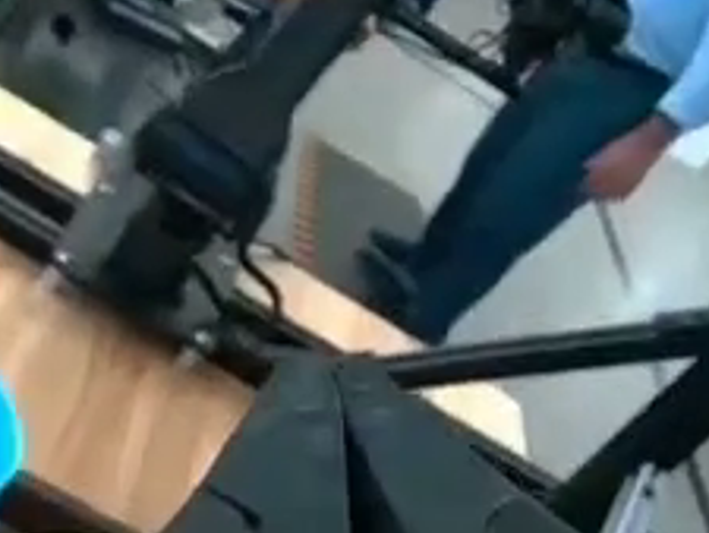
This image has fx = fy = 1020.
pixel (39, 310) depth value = 649 millimeters
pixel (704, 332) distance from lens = 717 millimeters
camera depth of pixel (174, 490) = 603 millimeters
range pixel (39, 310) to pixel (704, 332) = 445 millimeters
